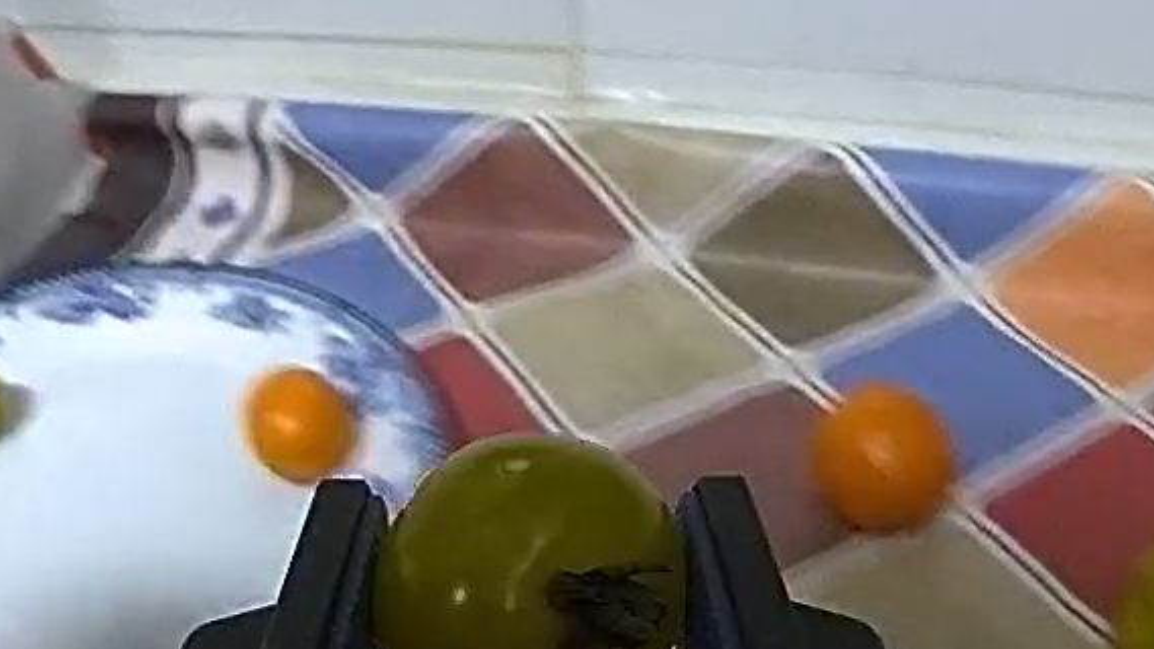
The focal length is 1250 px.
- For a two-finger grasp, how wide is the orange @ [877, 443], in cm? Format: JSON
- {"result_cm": 3.8}
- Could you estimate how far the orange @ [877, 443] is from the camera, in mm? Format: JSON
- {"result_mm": 320}
